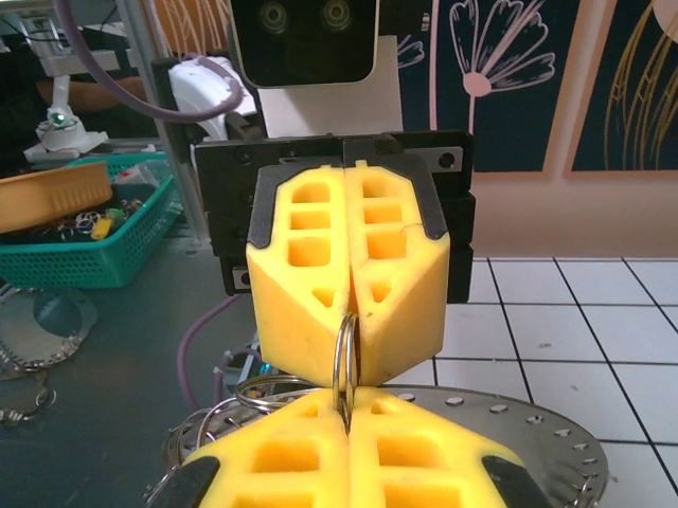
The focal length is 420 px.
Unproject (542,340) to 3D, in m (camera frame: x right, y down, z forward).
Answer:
(0.253, 0.102, 0.516)

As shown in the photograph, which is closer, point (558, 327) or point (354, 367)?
point (354, 367)

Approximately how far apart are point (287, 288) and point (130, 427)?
1.512 feet

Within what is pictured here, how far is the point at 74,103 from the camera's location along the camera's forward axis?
3.804 feet

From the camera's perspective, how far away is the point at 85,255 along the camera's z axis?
59.6 centimetres

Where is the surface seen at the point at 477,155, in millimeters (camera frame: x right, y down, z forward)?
(214, -160, 644)

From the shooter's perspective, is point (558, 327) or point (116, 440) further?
point (558, 327)

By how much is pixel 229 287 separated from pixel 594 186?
0.665 m

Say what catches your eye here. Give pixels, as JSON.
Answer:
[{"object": "keyring", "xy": [344, 355]}, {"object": "flat round perforated metal plate", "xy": [535, 435]}]

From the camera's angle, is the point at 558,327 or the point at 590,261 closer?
the point at 558,327

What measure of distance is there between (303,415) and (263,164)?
92 millimetres

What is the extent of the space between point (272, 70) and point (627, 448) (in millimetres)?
470

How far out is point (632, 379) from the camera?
460 mm

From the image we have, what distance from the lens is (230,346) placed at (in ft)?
1.792

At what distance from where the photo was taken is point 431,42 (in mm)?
562

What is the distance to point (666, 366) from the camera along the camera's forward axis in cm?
47.1

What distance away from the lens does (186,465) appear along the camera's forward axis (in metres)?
0.062

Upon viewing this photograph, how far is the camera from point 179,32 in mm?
620
